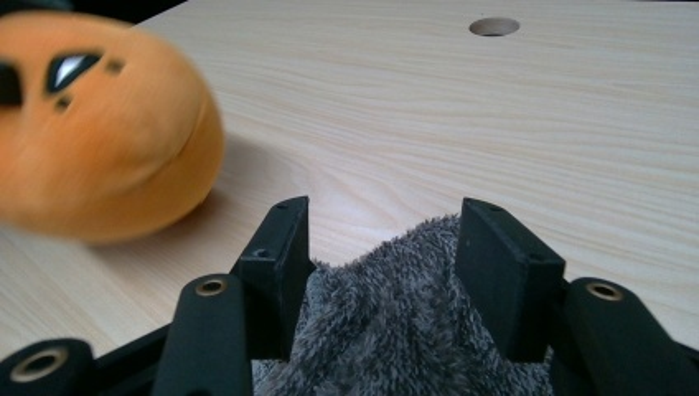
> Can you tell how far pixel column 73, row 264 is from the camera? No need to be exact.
Pixel column 73, row 264 sits about 23 centimetres away.
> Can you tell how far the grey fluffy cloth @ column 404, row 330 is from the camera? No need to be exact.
The grey fluffy cloth @ column 404, row 330 sits about 13 centimetres away.
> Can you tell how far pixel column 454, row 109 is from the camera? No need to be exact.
Pixel column 454, row 109 sits about 28 centimetres away.
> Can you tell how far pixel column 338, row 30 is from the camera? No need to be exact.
Pixel column 338, row 30 sits about 43 centimetres away.
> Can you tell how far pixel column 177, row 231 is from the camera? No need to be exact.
Pixel column 177, row 231 sits about 23 centimetres away.
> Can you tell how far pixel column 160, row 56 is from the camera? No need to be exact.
Pixel column 160, row 56 sits about 18 centimetres away.
